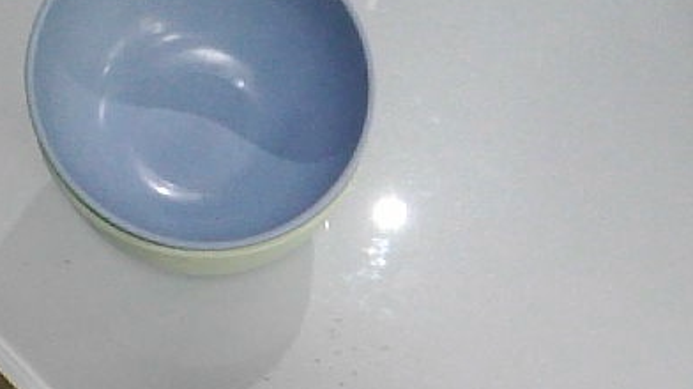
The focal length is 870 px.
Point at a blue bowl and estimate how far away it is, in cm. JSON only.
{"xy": [198, 75], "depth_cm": 38.8}
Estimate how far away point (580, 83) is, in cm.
44.0
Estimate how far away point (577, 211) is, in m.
0.410
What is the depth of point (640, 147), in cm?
42.6
